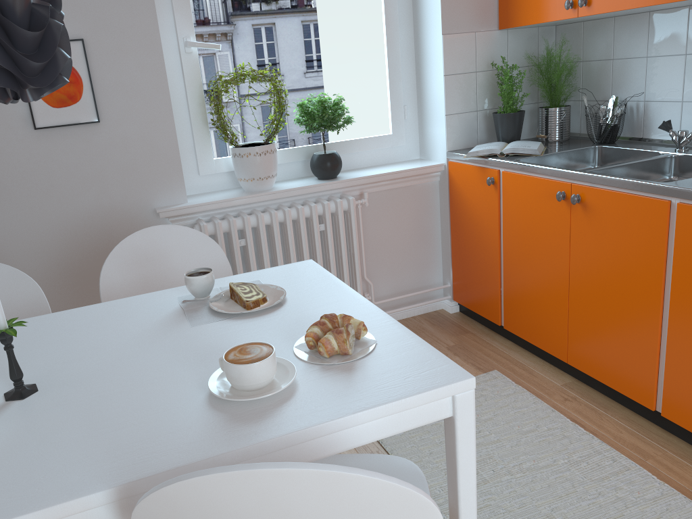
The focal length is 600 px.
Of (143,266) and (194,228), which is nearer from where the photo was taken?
(143,266)

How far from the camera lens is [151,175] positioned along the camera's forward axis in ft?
8.44

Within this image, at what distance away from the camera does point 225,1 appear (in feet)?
8.77

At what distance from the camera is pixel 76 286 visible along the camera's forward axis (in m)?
2.57

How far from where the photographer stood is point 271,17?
2.76 metres

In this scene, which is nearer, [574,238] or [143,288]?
[143,288]

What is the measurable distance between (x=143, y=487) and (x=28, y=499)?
156 mm

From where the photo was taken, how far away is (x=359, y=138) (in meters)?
3.06

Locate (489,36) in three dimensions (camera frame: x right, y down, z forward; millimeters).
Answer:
(786, -1051, 2913)

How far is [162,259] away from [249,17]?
134cm

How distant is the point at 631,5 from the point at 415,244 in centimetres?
144

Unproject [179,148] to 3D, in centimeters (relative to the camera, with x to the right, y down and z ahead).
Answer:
(-69, -48, 276)

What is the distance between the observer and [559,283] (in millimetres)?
2397

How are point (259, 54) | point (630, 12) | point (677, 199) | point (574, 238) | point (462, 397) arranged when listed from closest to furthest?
point (462, 397), point (677, 199), point (574, 238), point (630, 12), point (259, 54)

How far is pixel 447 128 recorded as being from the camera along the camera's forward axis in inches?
116

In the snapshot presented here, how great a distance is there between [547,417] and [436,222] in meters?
1.24

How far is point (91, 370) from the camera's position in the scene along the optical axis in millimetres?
1206

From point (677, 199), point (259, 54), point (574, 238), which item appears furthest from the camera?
point (259, 54)

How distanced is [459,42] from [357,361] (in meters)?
2.19

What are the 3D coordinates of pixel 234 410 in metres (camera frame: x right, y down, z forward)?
(-0.16, 0.27, 1.01)

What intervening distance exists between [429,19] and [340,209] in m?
1.03

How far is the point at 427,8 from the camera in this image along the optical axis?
114 inches

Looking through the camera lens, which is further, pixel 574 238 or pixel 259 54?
pixel 259 54
